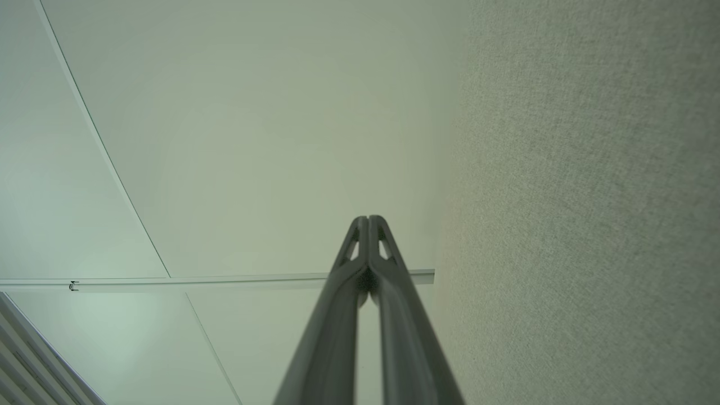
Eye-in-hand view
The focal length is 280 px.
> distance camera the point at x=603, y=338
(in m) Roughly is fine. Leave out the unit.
0.14
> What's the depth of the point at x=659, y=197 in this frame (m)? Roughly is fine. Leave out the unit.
0.11
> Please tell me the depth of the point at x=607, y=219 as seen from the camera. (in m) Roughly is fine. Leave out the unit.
0.13
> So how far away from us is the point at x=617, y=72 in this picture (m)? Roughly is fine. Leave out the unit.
0.12
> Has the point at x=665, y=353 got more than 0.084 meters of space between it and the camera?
yes
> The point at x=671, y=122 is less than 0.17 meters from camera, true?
yes
